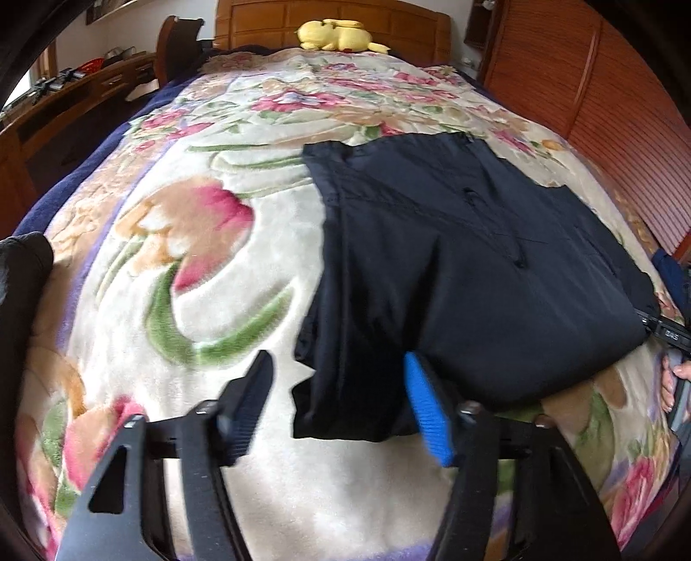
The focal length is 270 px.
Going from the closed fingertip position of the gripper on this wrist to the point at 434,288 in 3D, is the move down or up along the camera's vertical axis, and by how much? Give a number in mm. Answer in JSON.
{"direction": "up", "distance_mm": 35}

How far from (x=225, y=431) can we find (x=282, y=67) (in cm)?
114.6

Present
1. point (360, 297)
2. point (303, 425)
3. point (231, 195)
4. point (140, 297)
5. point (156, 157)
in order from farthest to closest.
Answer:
point (156, 157) → point (231, 195) → point (140, 297) → point (360, 297) → point (303, 425)

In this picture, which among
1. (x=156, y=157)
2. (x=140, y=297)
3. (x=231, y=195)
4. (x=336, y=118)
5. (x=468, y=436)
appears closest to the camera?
(x=468, y=436)

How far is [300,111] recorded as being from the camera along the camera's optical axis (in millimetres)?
390

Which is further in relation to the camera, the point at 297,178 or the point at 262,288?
the point at 297,178

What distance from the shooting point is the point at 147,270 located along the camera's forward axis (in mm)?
168

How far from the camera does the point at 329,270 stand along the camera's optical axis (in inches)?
4.99

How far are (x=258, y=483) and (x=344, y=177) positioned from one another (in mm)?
205

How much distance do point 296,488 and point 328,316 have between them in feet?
0.284

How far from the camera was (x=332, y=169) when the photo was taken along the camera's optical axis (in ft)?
0.658

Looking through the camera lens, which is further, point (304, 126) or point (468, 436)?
point (304, 126)

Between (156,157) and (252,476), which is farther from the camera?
(156,157)

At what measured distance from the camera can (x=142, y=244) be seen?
0.183m

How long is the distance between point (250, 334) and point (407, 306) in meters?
0.090

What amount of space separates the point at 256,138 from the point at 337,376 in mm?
333

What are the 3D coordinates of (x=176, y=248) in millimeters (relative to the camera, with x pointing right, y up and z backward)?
(-129, 33, -183)

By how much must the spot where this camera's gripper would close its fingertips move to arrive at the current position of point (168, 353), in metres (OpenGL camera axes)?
(-0.104, -0.004, -0.005)

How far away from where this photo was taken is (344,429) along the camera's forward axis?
0.103m

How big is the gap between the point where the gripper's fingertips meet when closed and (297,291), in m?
0.057

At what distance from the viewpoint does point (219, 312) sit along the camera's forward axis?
155mm

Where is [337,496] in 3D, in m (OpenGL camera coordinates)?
(-0.001, -0.099, -0.099)

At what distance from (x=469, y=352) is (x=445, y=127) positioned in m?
0.490

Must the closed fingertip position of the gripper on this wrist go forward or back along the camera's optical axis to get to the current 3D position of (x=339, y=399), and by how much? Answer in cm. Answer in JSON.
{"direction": "back", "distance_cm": 3.1}

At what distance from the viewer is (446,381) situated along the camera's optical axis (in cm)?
8.8

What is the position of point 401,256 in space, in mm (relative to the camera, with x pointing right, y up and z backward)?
(33, 17, -135)

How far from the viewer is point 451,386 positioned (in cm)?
8.4
